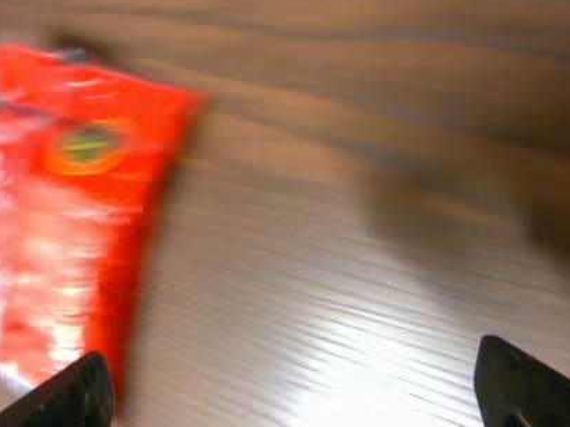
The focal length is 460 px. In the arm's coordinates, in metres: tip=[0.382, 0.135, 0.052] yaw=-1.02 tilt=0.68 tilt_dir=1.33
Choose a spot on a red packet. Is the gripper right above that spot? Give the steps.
Red packet: at (85, 134)
Going straight down, the gripper lands at: (374, 332)
Offset right in the picture ≈ -0.109 m
Offset up in the picture ≈ 0.071 m
Picture right, in the arm's axes = (cos(yaw), sin(yaw)) = (cos(-1.02), sin(-1.02)) = (0.523, -0.852)
Picture up, in the arm's axes = (-sin(yaw), cos(yaw)) = (0.852, 0.523)
Move = offset right × picture right + offset up × picture up = -0.109 × (0.523, -0.852) + 0.071 × (0.852, 0.523) = (0.003, 0.130) m
New position = tip + move = (0.382, 0.135) + (0.003, 0.130) = (0.385, 0.265) m
Length of the move = √(0.003² + 0.130²) = 0.130 m
Lined up (within 0.02 m)? 0.130 ≥ 0.02, so no
